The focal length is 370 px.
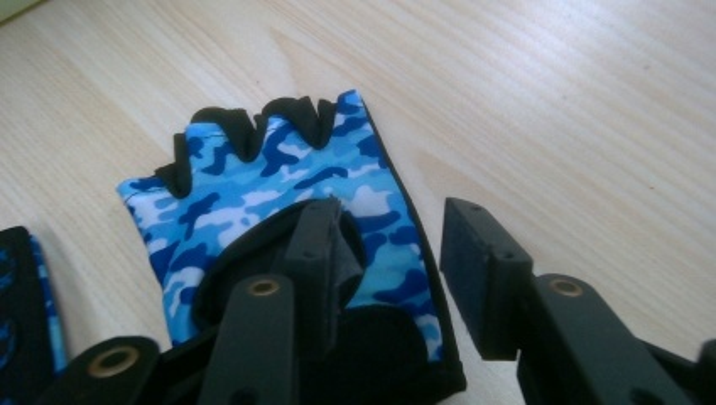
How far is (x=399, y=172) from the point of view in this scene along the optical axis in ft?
0.457

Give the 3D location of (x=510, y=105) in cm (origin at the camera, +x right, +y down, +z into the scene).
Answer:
(6.4, -4.0, 15.2)

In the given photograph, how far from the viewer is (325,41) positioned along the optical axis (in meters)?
0.160

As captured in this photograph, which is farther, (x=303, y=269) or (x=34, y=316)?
(x=34, y=316)

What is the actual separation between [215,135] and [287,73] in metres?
0.048

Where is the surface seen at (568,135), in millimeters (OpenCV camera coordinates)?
(85, -27, 148)

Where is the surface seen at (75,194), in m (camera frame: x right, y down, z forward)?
(-0.103, -0.003, 0.132)

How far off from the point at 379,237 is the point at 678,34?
178 millimetres

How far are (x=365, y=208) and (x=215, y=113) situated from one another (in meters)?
0.070

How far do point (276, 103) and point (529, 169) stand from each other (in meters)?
0.101

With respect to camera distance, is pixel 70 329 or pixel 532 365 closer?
pixel 532 365

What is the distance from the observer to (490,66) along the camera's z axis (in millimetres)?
158

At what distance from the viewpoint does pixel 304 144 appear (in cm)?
12.5

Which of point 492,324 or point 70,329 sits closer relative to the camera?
point 492,324

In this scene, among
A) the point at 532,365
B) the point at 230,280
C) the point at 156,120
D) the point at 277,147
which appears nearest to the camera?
the point at 532,365

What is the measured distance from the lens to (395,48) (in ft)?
0.525

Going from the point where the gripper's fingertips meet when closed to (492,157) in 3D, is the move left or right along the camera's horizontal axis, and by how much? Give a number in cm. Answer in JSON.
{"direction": "right", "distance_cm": 4.4}

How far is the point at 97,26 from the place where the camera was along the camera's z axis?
160 millimetres

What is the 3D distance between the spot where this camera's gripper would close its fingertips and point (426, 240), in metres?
0.013

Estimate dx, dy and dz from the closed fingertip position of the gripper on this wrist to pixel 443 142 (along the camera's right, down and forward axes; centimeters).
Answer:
(2.5, -3.0, 3.2)

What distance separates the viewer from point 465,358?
0.105 m

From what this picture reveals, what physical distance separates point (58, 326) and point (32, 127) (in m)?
0.080

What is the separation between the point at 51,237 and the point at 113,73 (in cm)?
7.0

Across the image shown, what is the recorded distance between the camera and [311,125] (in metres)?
0.128

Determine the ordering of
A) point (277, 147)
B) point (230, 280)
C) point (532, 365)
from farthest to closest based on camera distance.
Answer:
1. point (277, 147)
2. point (230, 280)
3. point (532, 365)

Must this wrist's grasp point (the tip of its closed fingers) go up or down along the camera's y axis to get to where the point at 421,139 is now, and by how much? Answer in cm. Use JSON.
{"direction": "up", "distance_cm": 3.1}

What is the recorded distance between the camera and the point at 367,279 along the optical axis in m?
0.101
